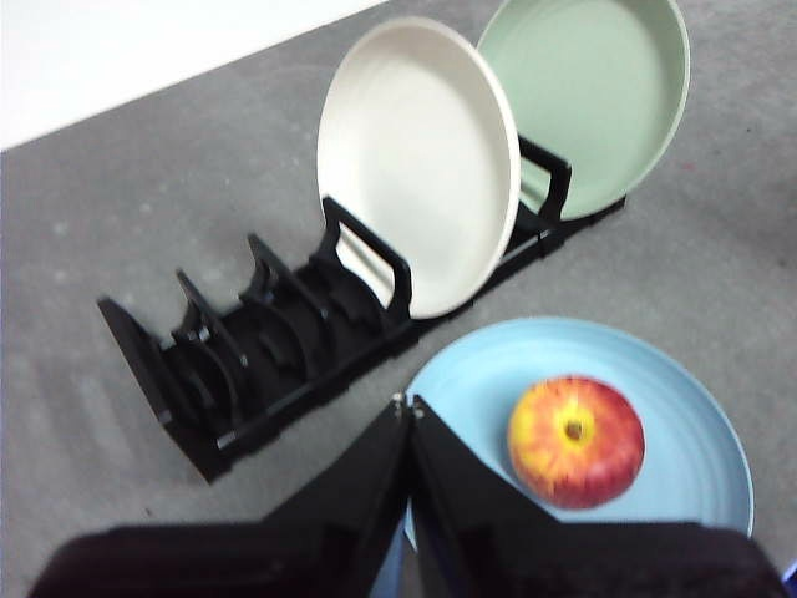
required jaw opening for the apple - 2.7 inches
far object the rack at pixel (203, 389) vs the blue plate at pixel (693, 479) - the rack
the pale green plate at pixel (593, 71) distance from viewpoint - 17.9 inches
